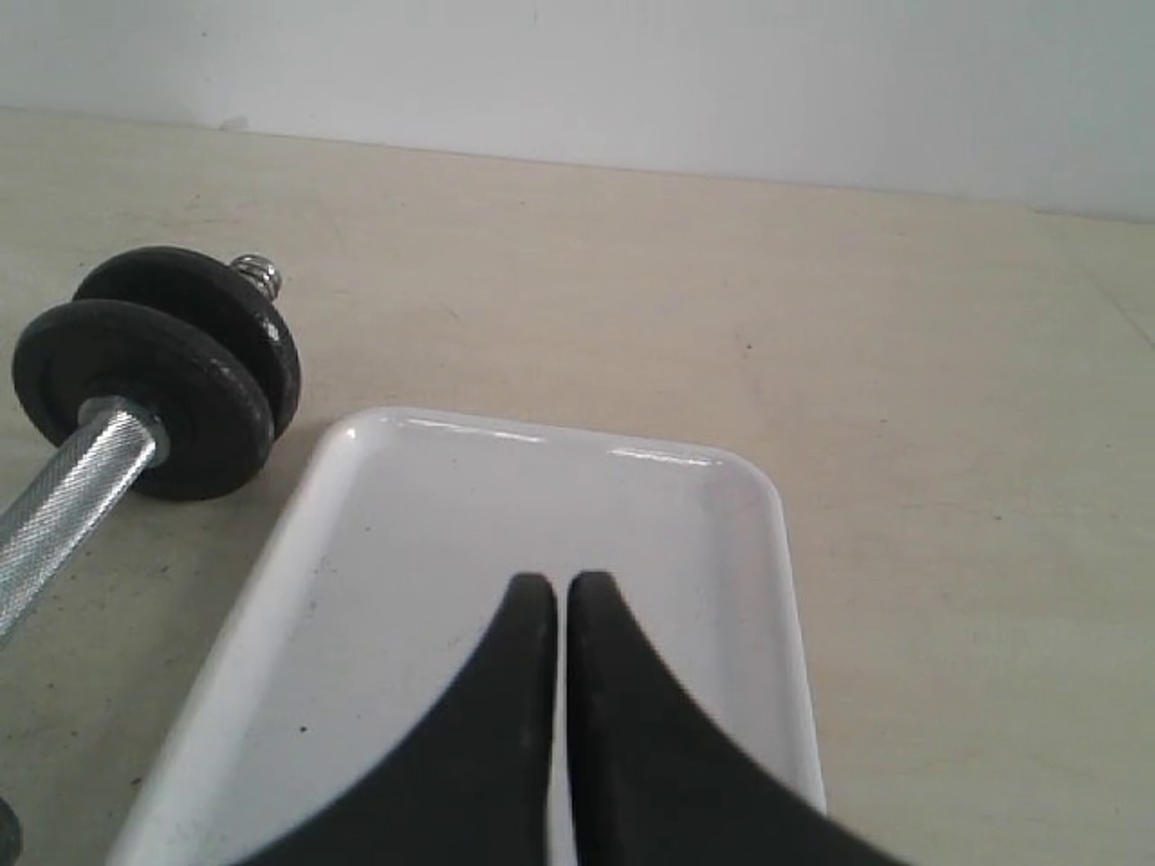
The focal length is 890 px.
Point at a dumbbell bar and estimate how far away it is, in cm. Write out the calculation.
Pixel: (163, 379)
Opposite edges: (45, 313), (166, 497)
Size in the image = √((166 - 45)² + (497 - 313)²) = 220 px
True size ≈ 8.2 cm
Distance from the camera = focal length × true size / size in the image = 890 × 8.2 / 220 = 33.2 cm
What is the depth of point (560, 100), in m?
0.633
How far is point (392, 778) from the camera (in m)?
0.071
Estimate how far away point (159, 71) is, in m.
0.633
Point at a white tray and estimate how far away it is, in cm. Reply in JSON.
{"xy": [410, 522], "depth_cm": 35.8}
